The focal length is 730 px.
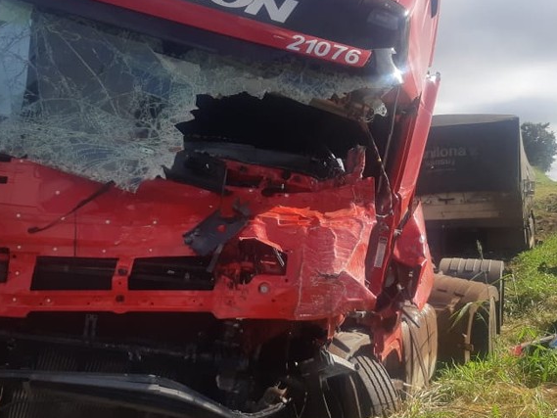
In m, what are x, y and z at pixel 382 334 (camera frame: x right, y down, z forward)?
(0.64, 0.78, 4.56)

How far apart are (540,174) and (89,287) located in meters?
53.9

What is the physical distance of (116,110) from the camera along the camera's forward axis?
10.9 feet

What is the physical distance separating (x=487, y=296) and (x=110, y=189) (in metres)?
4.82

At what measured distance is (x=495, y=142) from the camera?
11871 millimetres

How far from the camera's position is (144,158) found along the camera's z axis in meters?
3.20

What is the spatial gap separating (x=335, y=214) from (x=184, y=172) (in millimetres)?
710

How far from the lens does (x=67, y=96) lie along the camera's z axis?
10.9 feet

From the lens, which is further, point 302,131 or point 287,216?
point 302,131

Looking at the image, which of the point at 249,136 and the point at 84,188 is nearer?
the point at 84,188

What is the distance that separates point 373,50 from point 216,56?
0.74m

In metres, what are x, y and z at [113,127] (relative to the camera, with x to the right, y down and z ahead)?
(-0.74, -0.36, 3.27)

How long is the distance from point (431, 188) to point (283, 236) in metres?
9.36

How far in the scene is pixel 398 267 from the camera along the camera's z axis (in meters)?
4.89

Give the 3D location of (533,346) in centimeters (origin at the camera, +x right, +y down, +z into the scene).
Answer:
(207, 111, 599)

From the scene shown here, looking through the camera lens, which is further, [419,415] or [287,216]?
[419,415]

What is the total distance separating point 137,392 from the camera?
2.72 m

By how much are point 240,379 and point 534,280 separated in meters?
8.61

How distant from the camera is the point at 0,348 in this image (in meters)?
3.31

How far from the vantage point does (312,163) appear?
12.7ft

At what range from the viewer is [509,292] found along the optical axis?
10.2 meters
